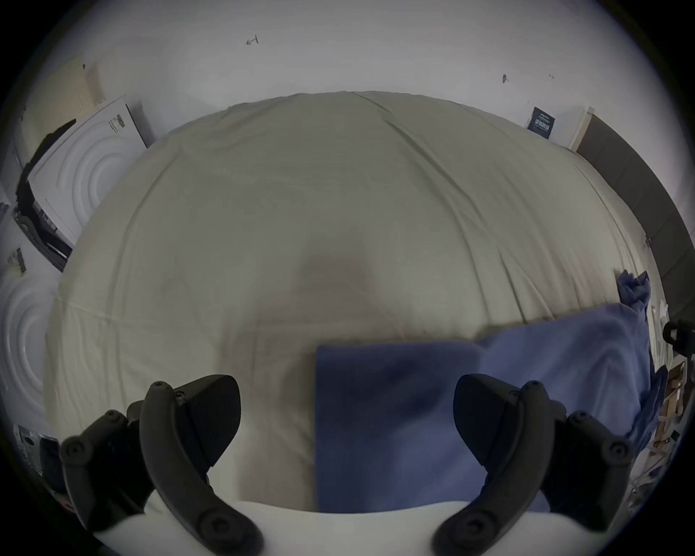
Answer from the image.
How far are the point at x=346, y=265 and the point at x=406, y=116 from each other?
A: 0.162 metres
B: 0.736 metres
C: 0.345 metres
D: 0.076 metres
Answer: C
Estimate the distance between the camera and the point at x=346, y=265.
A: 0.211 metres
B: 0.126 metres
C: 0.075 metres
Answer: B
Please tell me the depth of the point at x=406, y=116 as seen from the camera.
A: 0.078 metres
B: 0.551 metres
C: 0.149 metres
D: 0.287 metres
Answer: D
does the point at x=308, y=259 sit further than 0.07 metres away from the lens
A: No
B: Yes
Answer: B
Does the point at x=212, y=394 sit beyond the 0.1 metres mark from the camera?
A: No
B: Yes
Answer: A
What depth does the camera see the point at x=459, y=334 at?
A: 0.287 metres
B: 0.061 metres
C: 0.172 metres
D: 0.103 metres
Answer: D
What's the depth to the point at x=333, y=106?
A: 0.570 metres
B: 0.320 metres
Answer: B
